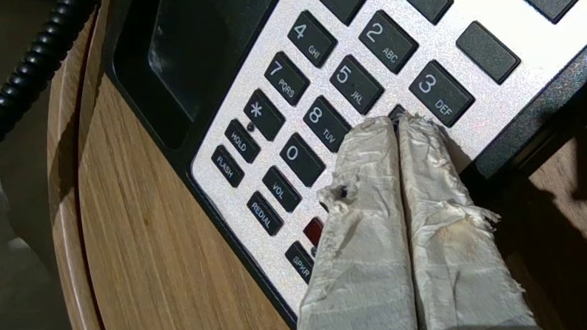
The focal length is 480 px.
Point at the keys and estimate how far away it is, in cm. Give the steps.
Location: (352, 81)
Edges: (338, 67), (374, 103)
Size in the image = √((374 - 338)² + (103 - 67)²) = 51 px
Real size ≈ 1.5 cm
Depth = focal length × real size / size in the image = 480 × 1.5 / 51 = 14.1 cm
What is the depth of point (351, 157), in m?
0.106
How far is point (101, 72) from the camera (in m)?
0.250
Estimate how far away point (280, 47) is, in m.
0.147
